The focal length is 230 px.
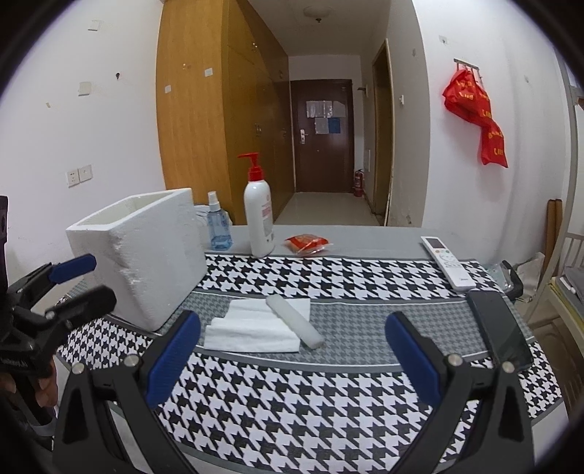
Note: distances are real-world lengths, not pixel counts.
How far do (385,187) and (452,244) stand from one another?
2.38 metres

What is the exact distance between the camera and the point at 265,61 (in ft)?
6.03

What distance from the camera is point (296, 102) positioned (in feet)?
10.50

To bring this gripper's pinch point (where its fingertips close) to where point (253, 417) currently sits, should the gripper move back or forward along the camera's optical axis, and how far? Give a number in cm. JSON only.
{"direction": "forward", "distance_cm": 3.5}

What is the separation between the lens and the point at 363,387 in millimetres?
187

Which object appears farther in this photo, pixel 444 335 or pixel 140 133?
pixel 140 133

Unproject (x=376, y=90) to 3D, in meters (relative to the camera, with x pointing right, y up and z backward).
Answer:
(0.995, 1.869, -2.023)

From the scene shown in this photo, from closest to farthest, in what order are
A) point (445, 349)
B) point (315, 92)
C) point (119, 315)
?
point (445, 349) < point (119, 315) < point (315, 92)

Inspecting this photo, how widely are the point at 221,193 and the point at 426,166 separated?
1.36 meters

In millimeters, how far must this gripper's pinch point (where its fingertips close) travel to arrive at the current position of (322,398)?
126

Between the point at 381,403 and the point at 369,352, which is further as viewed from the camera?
the point at 369,352

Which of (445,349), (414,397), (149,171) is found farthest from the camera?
(149,171)

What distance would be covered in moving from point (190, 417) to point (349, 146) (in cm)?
391.4

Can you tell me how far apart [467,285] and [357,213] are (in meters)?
2.67

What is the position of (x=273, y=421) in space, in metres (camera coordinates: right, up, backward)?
(-0.017, -0.161, -0.161)

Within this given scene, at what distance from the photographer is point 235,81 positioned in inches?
50.79

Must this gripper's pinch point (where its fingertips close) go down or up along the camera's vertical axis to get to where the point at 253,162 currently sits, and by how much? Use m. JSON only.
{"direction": "up", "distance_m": 0.192}

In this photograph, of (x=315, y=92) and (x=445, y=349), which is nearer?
(x=445, y=349)

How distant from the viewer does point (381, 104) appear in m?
2.10

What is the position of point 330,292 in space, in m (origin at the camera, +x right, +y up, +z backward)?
(0.058, -0.067, -0.332)

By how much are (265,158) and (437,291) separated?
2203mm

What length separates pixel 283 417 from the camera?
165mm

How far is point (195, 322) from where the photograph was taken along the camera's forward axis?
0.10 meters

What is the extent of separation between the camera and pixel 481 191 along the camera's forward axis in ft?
3.38

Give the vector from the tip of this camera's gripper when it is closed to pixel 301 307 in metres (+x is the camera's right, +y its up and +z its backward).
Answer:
(0.011, -0.046, -0.175)

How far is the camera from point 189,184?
1.49 m

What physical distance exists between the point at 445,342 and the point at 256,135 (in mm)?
2060
